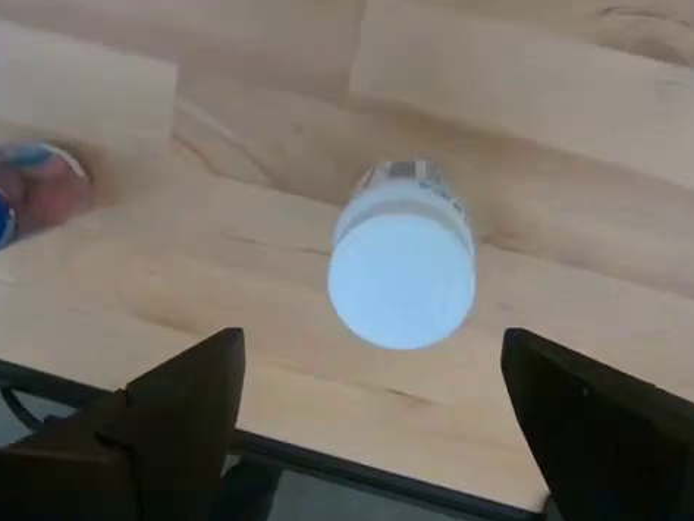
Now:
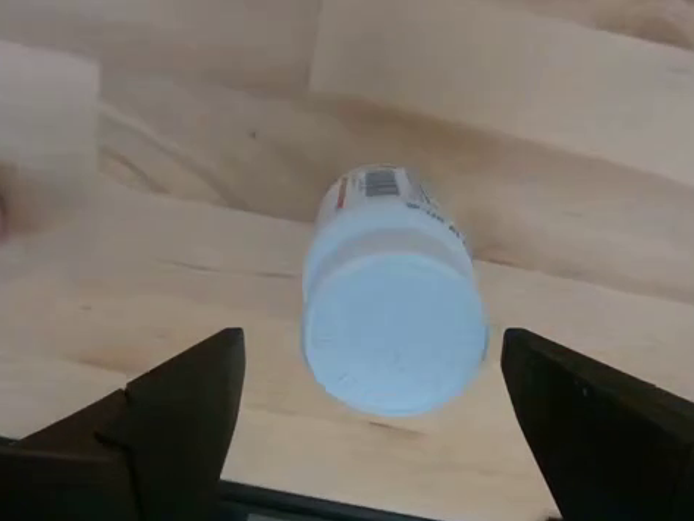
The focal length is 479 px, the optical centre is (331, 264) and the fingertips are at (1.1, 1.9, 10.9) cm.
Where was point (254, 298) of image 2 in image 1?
[292, 271]
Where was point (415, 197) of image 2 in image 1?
[429, 180]
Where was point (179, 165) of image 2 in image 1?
[237, 152]
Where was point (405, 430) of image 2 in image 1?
[420, 399]
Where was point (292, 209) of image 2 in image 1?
[330, 193]
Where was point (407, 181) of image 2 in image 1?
[425, 168]
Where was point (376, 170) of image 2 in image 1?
[401, 161]
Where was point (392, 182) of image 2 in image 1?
[411, 168]
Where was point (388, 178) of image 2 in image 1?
[408, 165]
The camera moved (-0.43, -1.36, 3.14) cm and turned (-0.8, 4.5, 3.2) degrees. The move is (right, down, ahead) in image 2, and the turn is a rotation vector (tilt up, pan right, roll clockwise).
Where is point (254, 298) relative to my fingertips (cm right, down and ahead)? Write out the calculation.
In image 1: (292, 271)
Lens distortion: small
Corrected for the turn = (292, 271) rotated by (0.8, -4.5, -3.2) degrees = (254, 268)
Parallax in y = 268 - 298 = -30 px
Pixels from centre = 268 - 264 = 4 px
Depth = (focal length × move down - pixels from centre × move ahead) / parallax = (479 × (-1.36) - 4 × 3.14) / (-30) = (-651.44 - 12.56) / (-30) = -664 / (-30) = 22.1 cm
Right of the camera = (x - centre x) × depth / focal length = (254 - 331) × 22.1 / 479 = -3.6 cm
Down from the camera = (y - centre y) × depth / focal length = (298 - 264) × 22.1 / 479 = 1.6 cm
Offset = (right, down, depth) - fingertips = (-3.6, 1.6, 22.1) - (1.1, 1.9, 10.9) = (-4.7, -0.3, 11.2) cm
Between the fingers? no
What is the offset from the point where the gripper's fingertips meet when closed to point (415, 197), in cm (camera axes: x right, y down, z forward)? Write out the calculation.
In image 1: (429, 180)
Lens distortion: small
Corrected for the turn = (429, 180) rotated by (0.8, -4.5, -3.2) degrees = (386, 170)
Parallax in x = 386 - 415 = -29 px
Pixels from centre = 386 - 331 = 55 px
Depth = (focal length × move right - pixels from centre × move ahead) / parallax = (479 × (-0.43) - 55 × 3.14) / (-29) = (-205.97 - 172.7) / (-29) = -378.67 / (-29) = 13.1 cm
Right of the camera = (x - centre x) × depth / focal length = (415 - 331) × 13.1 / 479 = 2.3 cm
Down from the camera = (y - centre y) × depth / focal length = (197 - 264) × 13.1 / 479 = -1.8 cm
Offset = (right, down, depth) - fingertips = (2.3, -1.8, 13.1) - (1.1, 1.9, 10.9) = (1.2, -3.7, 2.2) cm
Between the fingers? no
